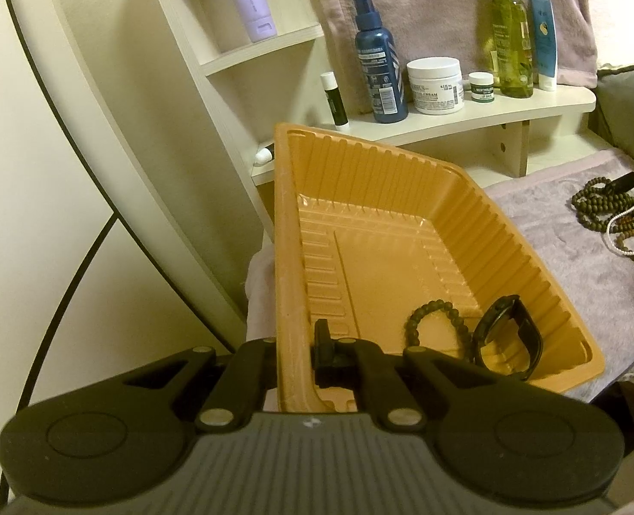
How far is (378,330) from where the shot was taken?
0.203 m

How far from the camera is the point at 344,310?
208 mm

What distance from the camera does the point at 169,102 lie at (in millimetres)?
339

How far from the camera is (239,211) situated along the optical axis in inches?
18.35

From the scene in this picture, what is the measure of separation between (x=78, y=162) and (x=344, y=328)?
37.4 centimetres

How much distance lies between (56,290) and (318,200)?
29.3cm

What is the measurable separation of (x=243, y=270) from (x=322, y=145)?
329mm

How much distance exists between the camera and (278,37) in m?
0.226

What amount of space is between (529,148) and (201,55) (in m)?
0.449

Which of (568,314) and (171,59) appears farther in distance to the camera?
(171,59)

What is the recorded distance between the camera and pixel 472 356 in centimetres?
20.0

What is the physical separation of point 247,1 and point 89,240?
31.9 centimetres

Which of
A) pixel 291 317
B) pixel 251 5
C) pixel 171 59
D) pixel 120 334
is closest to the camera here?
pixel 291 317

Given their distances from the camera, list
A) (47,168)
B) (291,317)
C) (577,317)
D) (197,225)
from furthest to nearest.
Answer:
(197,225) → (47,168) → (577,317) → (291,317)

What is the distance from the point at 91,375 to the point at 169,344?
0.537 feet

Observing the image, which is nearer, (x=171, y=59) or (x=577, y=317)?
(x=577, y=317)

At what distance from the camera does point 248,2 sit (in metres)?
0.224

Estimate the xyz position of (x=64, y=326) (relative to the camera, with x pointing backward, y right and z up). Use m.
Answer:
(-0.253, -0.263, -0.074)

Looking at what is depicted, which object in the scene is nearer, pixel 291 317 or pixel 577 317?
pixel 291 317

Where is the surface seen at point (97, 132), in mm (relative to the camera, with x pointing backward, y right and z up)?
(-304, -270, 152)

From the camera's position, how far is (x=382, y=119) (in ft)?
1.056

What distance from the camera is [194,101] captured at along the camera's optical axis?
0.343 meters

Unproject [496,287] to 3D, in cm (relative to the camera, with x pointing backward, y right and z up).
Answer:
(-23.3, 14.7, -2.5)
